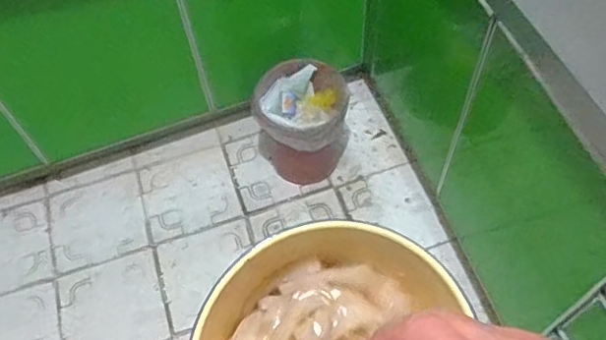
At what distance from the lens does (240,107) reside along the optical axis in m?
1.545

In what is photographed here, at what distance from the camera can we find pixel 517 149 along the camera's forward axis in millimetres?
1397

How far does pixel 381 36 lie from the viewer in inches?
54.35

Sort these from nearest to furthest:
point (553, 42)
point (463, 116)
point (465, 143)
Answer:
1. point (553, 42)
2. point (463, 116)
3. point (465, 143)

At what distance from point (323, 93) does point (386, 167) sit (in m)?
0.277

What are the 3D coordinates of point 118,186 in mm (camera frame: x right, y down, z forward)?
(-483, 43, 1479)

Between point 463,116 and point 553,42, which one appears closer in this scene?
point 553,42

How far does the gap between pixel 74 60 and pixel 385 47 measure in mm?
746

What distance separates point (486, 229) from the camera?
56.67 inches

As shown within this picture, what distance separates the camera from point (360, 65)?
1.505 metres

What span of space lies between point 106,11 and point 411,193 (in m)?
0.838

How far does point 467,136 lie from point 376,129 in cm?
23.8

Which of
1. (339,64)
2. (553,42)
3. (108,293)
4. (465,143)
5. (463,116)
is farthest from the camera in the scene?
(339,64)

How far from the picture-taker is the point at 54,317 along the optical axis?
4.267ft

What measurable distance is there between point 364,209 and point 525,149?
42.1 centimetres

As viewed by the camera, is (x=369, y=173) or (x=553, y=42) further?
(x=369, y=173)

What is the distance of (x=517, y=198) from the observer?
4.596 ft

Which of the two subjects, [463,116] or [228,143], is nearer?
[463,116]

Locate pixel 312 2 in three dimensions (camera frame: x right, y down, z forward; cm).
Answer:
(2.5, -44.9, 151.1)

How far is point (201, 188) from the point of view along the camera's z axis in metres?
1.467

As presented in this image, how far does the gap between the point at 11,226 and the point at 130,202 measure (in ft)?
0.964

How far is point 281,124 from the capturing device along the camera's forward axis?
1.236 metres

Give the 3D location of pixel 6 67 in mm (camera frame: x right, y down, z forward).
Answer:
(-659, -228, 1254)
